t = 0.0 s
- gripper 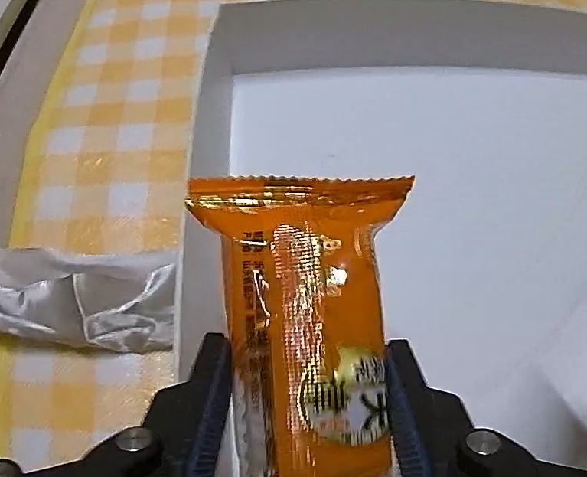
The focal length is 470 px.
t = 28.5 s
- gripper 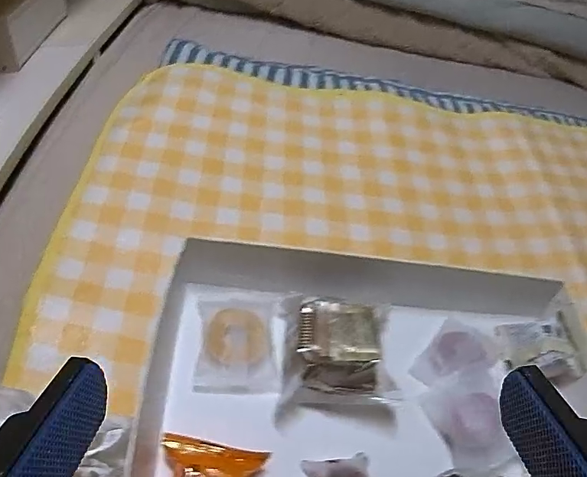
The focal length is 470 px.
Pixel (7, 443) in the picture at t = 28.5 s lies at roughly 7.2 cm from the camera.
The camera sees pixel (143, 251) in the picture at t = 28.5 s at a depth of 40.0 cm.
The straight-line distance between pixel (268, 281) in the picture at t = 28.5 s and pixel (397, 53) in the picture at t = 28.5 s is 59.8 cm.
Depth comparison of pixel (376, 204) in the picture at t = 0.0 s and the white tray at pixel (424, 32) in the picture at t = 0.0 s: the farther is the white tray at pixel (424, 32) in the picture at t = 0.0 s.
